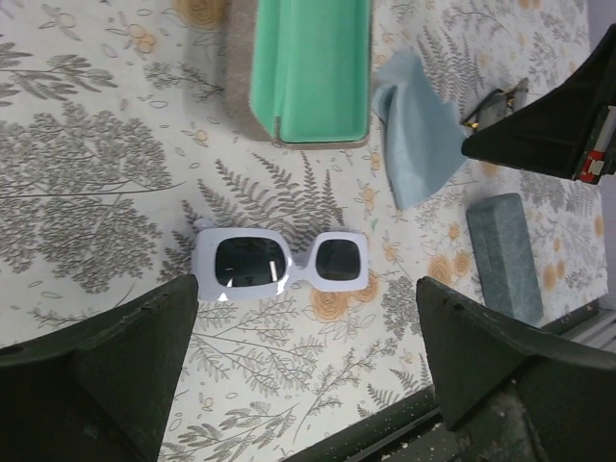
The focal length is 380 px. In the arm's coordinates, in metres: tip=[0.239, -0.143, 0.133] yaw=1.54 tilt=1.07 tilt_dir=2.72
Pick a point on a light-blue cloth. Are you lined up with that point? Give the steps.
Light-blue cloth: at (424, 135)
Going straight down, the gripper lands at: (213, 276)
Offset right in the picture ≈ 0.224 m
Offset up in the picture ≈ 0.141 m
Picture right, in the arm's axes = (cos(yaw), sin(yaw)) = (cos(1.54), sin(1.54)) = (0.031, 1.000)
Picture up, in the arm's axes = (-sin(yaw), cos(yaw)) = (-1.000, 0.031)
Move = offset right * picture right + offset up * picture up = 0.224 * (0.031, 1.000) + 0.141 * (-1.000, 0.031) = (-0.134, 0.228) m
New position = tip + move = (0.239, -0.143) + (-0.134, 0.228) = (0.105, 0.085) m
Length of the move = sqrt((-0.134)^2 + 0.228^2) = 0.264 m
Lined up (within 0.02 m)? 0.264 >= 0.02, so no
